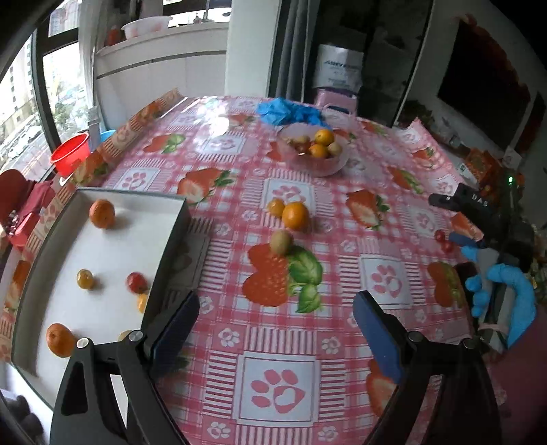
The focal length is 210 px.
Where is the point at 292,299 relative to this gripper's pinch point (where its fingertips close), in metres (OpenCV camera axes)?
(0.017, 0.031, 0.074)

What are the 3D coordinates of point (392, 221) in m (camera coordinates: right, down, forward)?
(0.181, -0.019, 0.292)

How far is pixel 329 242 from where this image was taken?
254mm

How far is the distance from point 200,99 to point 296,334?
649 mm

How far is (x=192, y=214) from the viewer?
0.834 ft

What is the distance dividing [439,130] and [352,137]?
2.096m

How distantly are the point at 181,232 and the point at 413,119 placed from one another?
86.78 inches

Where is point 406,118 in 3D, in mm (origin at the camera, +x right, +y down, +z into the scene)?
(1233, -1084, 1489)

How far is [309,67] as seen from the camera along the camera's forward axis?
3.145 ft

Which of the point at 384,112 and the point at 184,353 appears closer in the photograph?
the point at 184,353

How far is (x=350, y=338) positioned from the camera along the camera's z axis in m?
0.184

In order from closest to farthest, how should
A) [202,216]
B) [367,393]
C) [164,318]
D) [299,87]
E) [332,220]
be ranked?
[164,318] < [367,393] < [202,216] < [332,220] < [299,87]

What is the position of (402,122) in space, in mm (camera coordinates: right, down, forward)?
(1186, -1042, 1513)

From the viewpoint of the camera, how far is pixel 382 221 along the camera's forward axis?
0.288m

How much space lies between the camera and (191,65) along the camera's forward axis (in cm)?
95.5

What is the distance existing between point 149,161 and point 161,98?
11.18 inches

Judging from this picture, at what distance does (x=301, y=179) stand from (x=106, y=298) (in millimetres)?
313

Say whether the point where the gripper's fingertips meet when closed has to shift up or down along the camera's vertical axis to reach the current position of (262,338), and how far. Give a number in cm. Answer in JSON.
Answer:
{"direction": "down", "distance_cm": 6.1}

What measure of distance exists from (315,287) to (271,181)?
171 mm

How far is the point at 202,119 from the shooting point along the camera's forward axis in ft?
1.406

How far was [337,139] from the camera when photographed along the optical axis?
338 millimetres

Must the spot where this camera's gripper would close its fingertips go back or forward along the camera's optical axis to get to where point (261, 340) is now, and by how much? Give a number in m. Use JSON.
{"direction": "forward", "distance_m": 0.046}

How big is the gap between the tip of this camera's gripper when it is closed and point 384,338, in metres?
0.074

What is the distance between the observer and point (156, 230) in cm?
22.9

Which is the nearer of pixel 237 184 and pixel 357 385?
pixel 357 385

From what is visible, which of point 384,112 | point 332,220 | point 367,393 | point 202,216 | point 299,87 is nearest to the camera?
point 367,393
